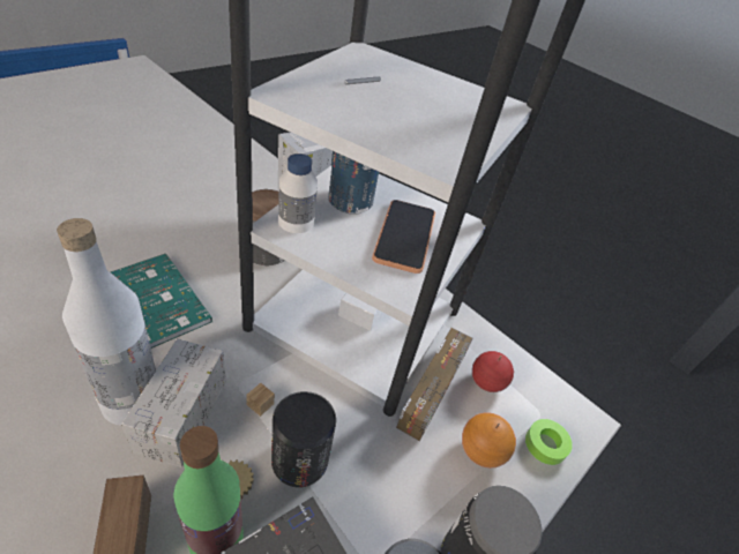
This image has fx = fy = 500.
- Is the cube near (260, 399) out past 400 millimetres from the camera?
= yes
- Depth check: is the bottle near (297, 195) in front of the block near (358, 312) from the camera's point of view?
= yes
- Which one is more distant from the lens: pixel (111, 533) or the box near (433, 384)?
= box near (433, 384)
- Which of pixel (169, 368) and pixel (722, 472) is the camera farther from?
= pixel (722, 472)
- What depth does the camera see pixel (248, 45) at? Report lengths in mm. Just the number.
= 494
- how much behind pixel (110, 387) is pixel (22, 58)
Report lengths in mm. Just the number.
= 917
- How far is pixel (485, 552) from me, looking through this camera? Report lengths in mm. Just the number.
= 502
